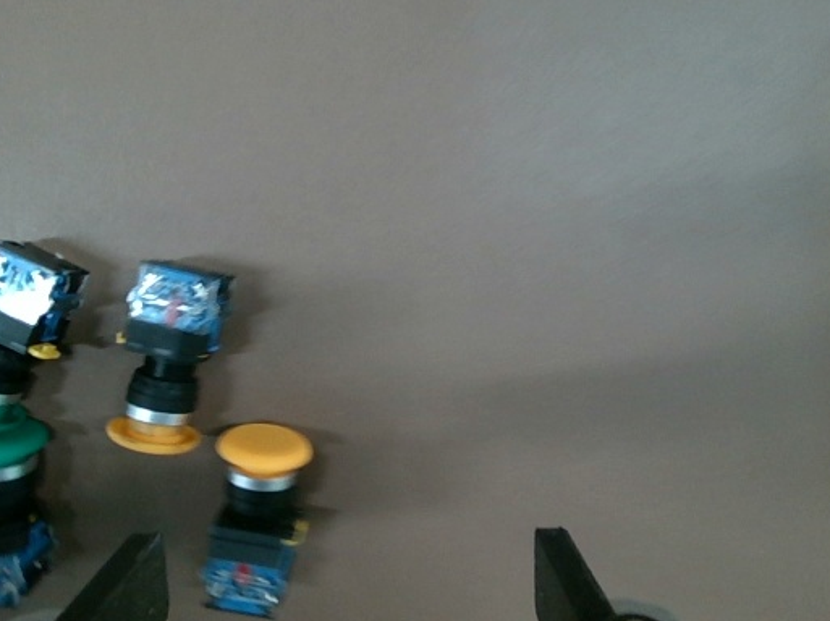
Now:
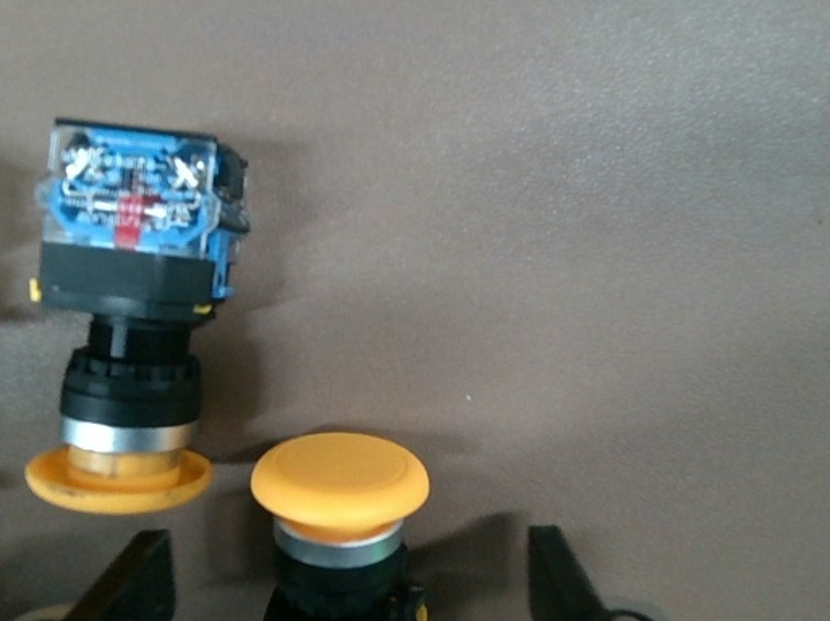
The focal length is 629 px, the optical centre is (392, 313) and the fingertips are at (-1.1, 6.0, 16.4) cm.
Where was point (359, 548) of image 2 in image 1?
[271, 482]
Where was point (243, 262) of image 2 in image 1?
[227, 329]
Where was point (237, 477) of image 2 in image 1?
[212, 441]
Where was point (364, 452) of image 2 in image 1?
[279, 435]
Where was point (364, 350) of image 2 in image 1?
[287, 381]
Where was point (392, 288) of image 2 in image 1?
[304, 351]
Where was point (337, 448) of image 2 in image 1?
[265, 432]
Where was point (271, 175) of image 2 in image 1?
[246, 284]
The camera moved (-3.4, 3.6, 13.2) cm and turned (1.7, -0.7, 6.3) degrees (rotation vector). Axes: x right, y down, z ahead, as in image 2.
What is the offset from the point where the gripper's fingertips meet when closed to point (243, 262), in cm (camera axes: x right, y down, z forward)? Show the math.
In image 1: (227, 329)
Lens distortion: small
Corrected for the turn = (227, 329) rotated by (-1.7, 0.7, -6.3) degrees = (239, 365)
Disparity in y = 365 - 262 = 103 px
Pixels from centre = 365 - 313 = 52 px
Depth = (focal length × move down - pixels from centre × move ahead) / disparity = (629 × 3.6 - 52 × 13.2) / 103 = (2264.4 - 686.4) / 103 = 1578 / 103 = 15.3 cm
Right of the camera = (x - centre x) × depth / focal length = (243 - 392) × 15.3 / 629 = -3.6 cm
Down from the camera = (y - centre y) × depth / focal length = (262 - 313) × 15.3 / 629 = -1.2 cm
Offset = (right, down, depth) - fingertips = (-3.6, -1.2, 15.3) - (-1.1, 6.0, 16.4) = (-2.5, -7.2, -1.1) cm
Would the fingertips close on that exact spot? no
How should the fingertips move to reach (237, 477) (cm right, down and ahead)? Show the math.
In image 1: (212, 441)
Lens distortion: small
Corrected for the turn = (212, 441) rotated by (-1.7, 0.7, -6.3) degrees = (235, 479)
Disparity in x = 235 - 237 = -2 px, too small to triangulate
Depth ≈ 16.1 cm
Right of the camera = (x - centre x) × depth / focal length = (237 - 392) × 16.1 / 629 = -4.0 cm
Down from the camera = (y - centre y) × depth / focal length = (477 - 313) × 16.1 / 629 = 4.2 cm
Offset = (right, down, depth) - fingertips = (-4.0, 4.2, 16.1) - (-1.1, 6.0, 16.4) = (-2.9, -1.8, -0.3) cm
Would the fingertips close on that exact spot? maybe
